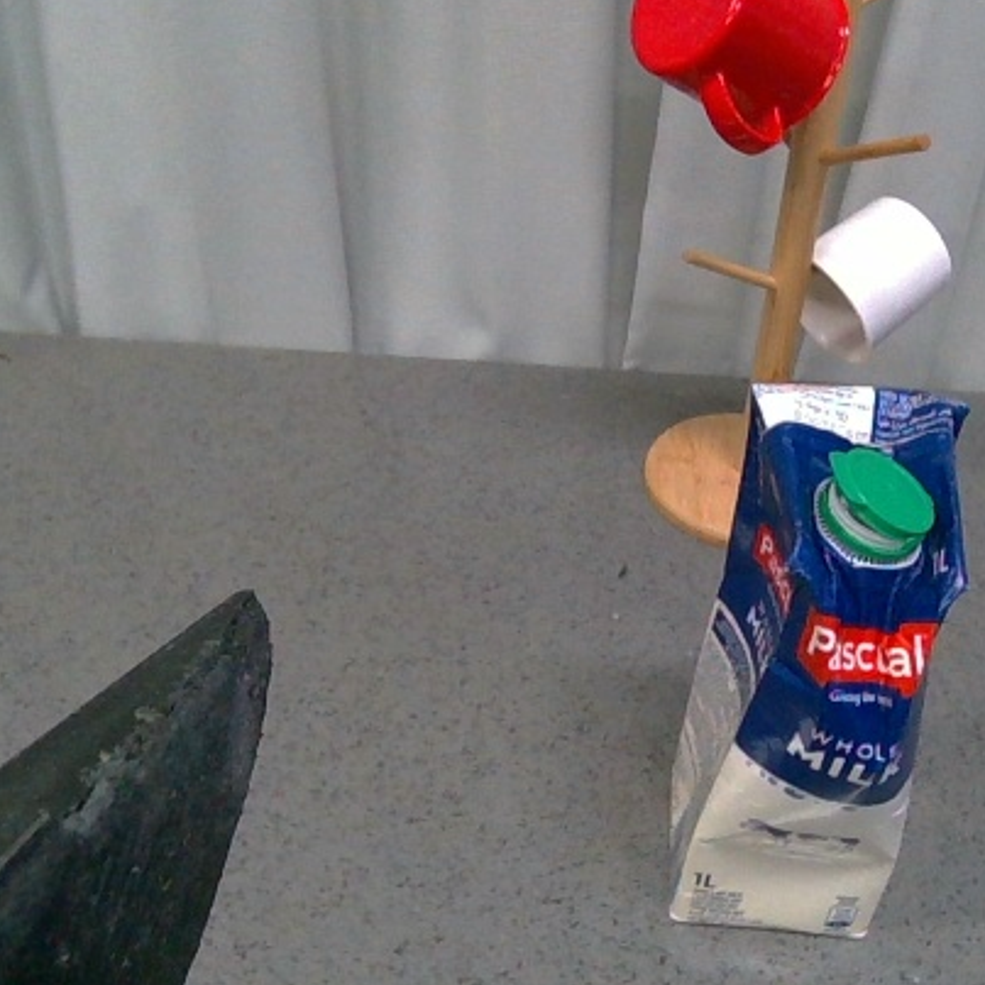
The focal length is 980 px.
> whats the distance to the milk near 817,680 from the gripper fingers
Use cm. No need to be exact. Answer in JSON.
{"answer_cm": 18}
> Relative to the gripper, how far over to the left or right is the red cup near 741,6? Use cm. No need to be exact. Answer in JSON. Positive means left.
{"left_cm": -6}
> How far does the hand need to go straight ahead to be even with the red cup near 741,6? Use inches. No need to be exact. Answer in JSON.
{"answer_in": 14}
